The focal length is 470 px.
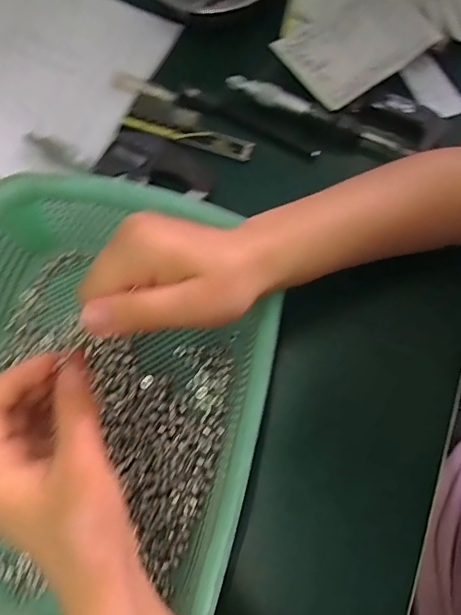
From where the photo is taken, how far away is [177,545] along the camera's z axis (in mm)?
319

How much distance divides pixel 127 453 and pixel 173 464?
34 millimetres

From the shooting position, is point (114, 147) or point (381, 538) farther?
point (381, 538)

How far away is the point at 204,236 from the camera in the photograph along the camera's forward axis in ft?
0.884

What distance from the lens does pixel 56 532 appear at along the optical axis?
0.206m

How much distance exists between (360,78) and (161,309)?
0.941 feet

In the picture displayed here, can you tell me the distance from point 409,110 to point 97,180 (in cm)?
26.2

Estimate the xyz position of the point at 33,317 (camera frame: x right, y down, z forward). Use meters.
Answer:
(-0.151, 0.008, 0.364)

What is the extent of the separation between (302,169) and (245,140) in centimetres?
5.5

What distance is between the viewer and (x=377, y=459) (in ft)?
1.448

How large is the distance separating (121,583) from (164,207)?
22.1 cm

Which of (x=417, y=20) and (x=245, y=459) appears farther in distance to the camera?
(x=417, y=20)

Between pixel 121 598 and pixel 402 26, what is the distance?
1.450ft

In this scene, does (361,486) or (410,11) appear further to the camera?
(361,486)

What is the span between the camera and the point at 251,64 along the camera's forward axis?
43.2cm

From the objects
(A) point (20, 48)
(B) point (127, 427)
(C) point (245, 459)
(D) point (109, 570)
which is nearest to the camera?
(D) point (109, 570)

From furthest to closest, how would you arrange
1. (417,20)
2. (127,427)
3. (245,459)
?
(417,20) > (127,427) > (245,459)

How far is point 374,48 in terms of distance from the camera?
0.397 metres

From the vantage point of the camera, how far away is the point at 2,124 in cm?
40.8

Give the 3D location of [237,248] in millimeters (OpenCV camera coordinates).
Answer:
(4, -32, 258)

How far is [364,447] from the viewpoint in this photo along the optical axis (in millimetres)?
443

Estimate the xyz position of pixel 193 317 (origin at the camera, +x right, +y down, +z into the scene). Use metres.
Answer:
(-0.018, 0.005, 0.236)

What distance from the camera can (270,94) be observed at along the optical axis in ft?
1.322
